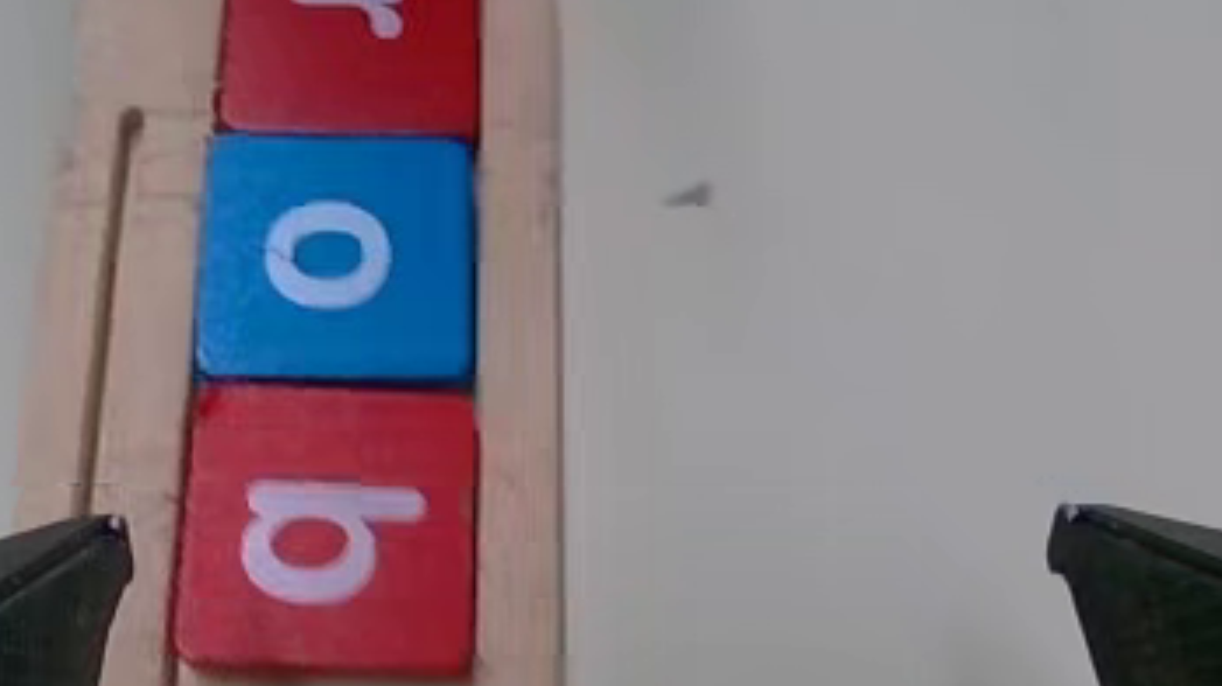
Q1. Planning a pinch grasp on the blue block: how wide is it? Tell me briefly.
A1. Somewhere near 2.9 cm.

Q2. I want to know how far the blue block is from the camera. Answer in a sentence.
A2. I'd say 14.8 cm.

